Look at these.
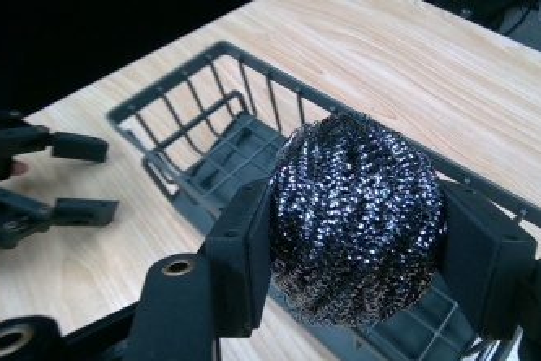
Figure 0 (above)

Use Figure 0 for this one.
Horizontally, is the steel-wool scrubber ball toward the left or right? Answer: right
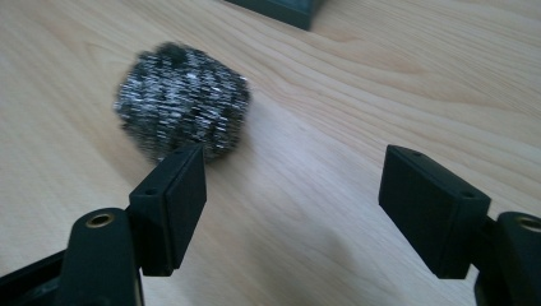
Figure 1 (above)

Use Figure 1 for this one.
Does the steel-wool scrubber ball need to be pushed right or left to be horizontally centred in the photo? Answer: right
